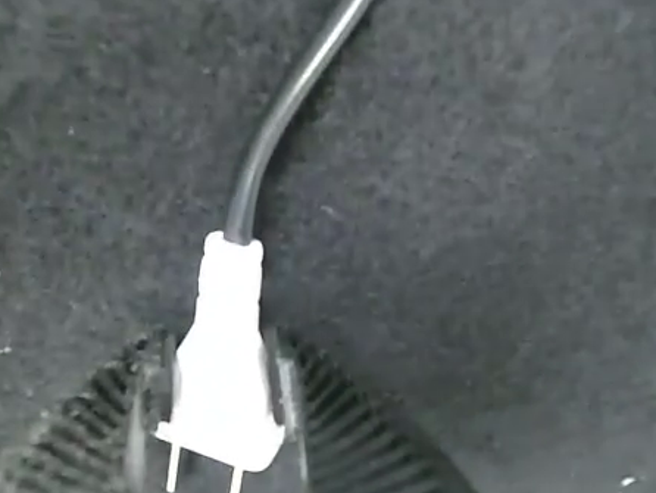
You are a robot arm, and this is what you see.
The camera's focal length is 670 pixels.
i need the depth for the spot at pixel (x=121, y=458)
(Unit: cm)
Around 9.2 centimeters.
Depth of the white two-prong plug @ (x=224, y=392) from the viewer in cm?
Around 11.4 centimeters.
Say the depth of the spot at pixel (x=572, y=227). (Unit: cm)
Around 11.4 centimeters.
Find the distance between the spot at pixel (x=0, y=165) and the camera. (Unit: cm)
Around 10.4 centimeters.
